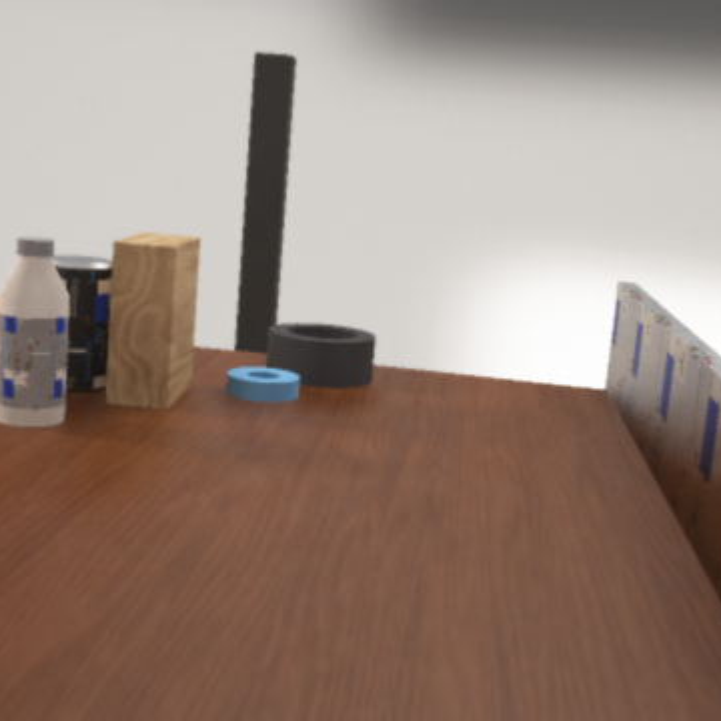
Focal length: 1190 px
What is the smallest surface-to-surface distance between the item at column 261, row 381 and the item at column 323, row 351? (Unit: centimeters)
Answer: roughly 3 cm
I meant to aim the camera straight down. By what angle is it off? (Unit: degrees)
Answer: roughly 79 deg
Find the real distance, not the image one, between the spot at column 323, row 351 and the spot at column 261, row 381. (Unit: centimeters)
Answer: roughly 10 cm
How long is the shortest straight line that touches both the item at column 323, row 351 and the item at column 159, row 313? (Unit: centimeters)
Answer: roughly 10 cm
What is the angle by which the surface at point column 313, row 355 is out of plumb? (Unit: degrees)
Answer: roughly 0 deg
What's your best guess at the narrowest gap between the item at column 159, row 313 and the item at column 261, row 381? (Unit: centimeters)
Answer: roughly 4 cm
